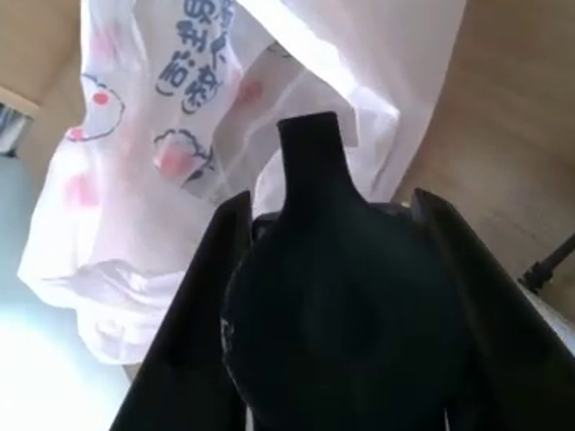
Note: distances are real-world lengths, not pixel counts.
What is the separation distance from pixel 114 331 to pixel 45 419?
168.4 cm

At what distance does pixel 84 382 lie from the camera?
1654mm

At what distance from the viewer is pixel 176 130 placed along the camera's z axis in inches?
16.27

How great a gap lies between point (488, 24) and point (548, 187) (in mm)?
110

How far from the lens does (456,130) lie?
0.287 meters

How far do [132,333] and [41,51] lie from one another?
1.601 feet

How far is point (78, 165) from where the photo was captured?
388 millimetres

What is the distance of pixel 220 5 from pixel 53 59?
14.71 inches

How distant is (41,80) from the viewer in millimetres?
672

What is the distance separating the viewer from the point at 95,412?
1.573m

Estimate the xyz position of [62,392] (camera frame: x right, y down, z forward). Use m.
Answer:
(-0.753, 0.594, 1.711)

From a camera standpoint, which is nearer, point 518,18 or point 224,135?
point 518,18

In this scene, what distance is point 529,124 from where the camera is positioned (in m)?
0.262

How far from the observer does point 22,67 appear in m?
0.653

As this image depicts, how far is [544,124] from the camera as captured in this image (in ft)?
0.844

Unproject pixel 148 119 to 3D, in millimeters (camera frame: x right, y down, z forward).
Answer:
(-109, -75, 411)

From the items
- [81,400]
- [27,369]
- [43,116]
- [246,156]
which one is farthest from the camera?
[27,369]

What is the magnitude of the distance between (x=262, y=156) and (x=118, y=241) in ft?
0.394

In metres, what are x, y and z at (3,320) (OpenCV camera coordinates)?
(-1.159, 0.432, 2.099)

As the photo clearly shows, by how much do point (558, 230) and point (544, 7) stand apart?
12.7 cm

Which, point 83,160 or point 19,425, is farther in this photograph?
point 19,425

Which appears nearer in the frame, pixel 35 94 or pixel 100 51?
pixel 100 51

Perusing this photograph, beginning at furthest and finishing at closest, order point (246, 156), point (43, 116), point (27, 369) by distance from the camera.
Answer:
point (27, 369) → point (43, 116) → point (246, 156)
